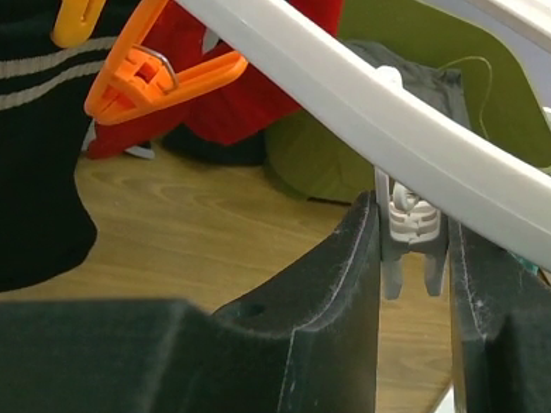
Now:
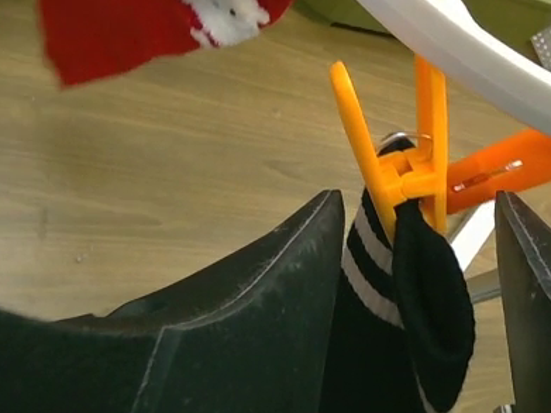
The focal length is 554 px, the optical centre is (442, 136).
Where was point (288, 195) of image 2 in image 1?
hidden
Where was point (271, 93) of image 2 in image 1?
[248, 270]
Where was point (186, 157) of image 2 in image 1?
hidden
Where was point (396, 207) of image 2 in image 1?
moved
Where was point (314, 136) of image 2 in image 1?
hidden
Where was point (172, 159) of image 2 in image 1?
hidden
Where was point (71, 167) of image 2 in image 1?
hidden
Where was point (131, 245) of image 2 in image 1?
out of view
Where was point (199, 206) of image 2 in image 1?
hidden
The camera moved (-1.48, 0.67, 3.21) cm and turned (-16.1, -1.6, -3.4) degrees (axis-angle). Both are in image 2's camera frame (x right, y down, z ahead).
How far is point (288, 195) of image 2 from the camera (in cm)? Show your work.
In image 1: hidden, so can't triangulate
Depth by eye ≈ 52.1 cm
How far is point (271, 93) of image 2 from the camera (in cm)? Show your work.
In image 1: (248, 270)
Lens distortion: small
With the camera's turn undone = (248, 270) rotated by (16.1, 1.6, 3.4) degrees = (267, 101)
Shift in y = 101 − 93 = 8 px, too small to triangulate
Depth by eye ≈ 55.0 cm
